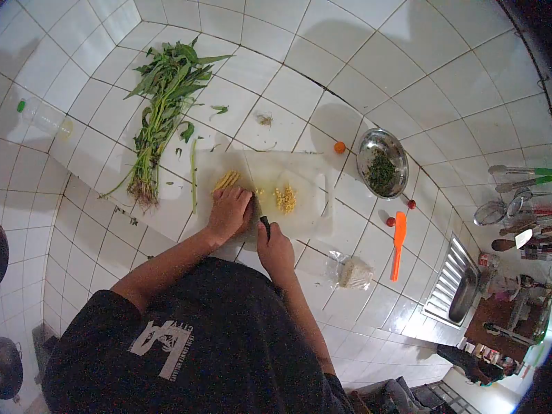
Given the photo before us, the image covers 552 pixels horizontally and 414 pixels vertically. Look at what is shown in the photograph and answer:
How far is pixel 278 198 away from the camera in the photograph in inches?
21.72

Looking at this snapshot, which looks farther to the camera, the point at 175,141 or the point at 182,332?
the point at 175,141

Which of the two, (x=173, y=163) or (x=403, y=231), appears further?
(x=403, y=231)

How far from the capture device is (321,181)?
0.580 meters

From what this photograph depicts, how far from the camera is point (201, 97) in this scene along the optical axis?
0.513 meters

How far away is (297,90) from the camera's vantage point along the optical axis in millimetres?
573

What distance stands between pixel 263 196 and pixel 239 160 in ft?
0.364

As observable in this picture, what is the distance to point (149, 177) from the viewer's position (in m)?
0.480

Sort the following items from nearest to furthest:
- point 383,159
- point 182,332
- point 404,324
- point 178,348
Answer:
point 178,348
point 182,332
point 383,159
point 404,324

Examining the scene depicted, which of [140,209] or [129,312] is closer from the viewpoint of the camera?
[129,312]

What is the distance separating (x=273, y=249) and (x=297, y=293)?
0.114 metres

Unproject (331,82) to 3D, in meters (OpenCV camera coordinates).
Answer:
(0.184, -0.391, 0.569)

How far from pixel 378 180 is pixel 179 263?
23.87 inches

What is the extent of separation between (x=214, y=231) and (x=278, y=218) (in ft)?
0.566

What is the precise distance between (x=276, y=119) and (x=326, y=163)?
18.7 centimetres

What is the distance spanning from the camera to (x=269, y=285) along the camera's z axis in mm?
410

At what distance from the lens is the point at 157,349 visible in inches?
6.00

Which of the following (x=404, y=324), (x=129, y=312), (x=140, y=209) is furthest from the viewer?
(x=404, y=324)

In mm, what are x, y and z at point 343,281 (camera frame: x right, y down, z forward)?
(202, 214, 570)

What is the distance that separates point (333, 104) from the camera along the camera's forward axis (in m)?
0.599

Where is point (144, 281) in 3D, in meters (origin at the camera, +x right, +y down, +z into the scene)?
(-0.229, 0.133, 0.305)

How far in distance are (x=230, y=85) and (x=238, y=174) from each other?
0.887 ft

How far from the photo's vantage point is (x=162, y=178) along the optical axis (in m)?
0.492
